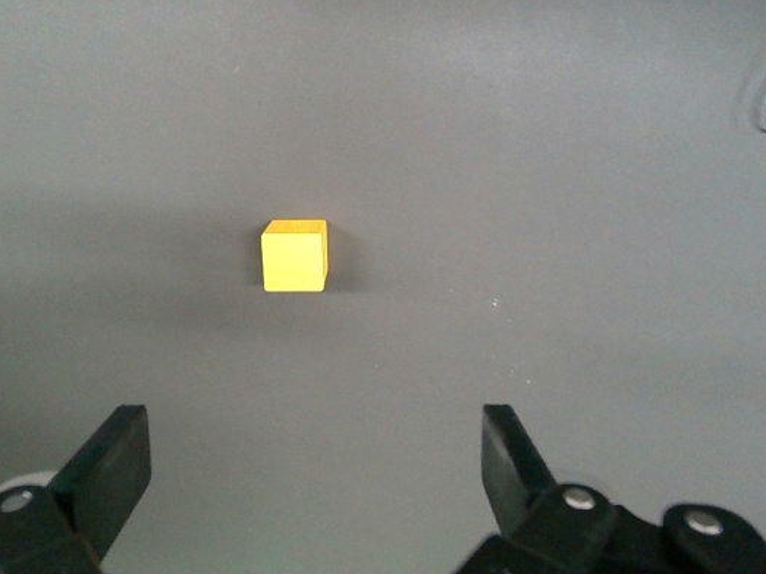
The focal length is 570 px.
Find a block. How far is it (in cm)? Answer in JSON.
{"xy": [294, 256], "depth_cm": 47.0}
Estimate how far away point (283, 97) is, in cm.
48.7
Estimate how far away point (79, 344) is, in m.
0.552
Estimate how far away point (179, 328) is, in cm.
54.3
